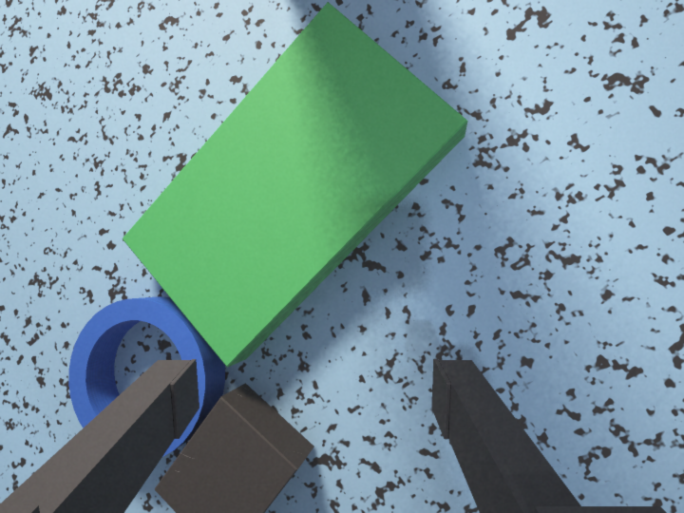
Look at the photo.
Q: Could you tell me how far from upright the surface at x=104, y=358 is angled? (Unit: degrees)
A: 0
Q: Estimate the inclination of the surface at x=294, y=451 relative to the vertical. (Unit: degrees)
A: 0
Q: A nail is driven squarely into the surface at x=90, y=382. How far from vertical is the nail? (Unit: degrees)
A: 88
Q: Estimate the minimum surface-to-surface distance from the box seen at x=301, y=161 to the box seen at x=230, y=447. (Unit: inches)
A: 0.6
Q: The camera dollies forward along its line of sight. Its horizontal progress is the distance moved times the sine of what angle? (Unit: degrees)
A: 14
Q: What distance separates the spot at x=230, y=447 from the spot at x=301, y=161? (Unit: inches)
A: 6.8
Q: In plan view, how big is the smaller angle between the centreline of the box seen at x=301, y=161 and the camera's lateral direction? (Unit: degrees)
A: 45
